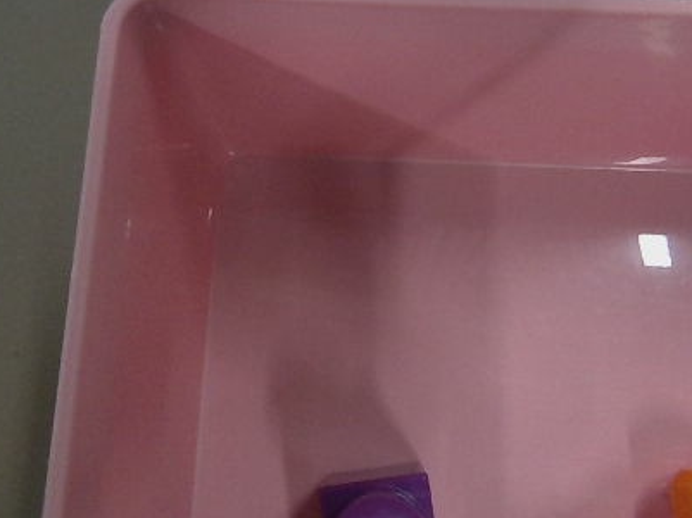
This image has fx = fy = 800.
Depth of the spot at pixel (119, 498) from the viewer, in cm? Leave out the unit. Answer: 19.9
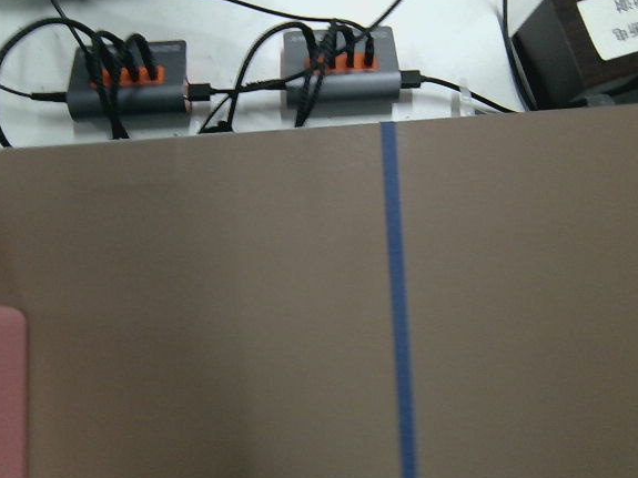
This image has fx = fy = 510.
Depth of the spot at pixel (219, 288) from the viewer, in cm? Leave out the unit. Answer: 32.3
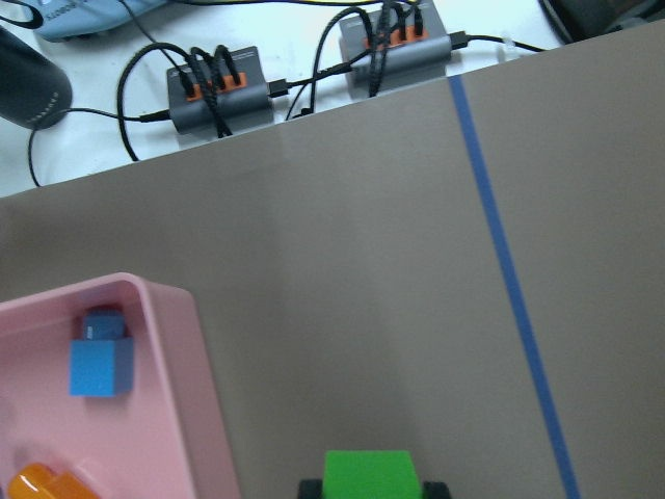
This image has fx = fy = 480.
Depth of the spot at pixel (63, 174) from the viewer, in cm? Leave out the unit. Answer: 48.0
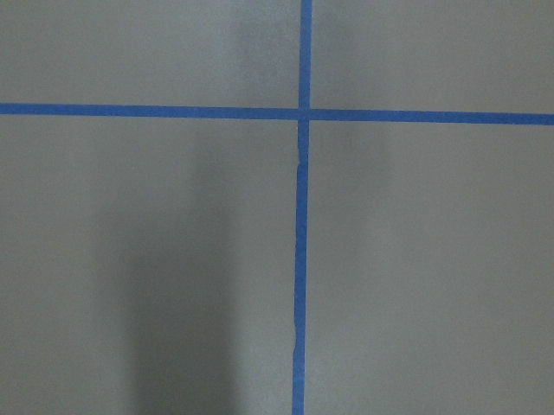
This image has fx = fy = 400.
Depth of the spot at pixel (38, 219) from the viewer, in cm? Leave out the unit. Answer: 34.7
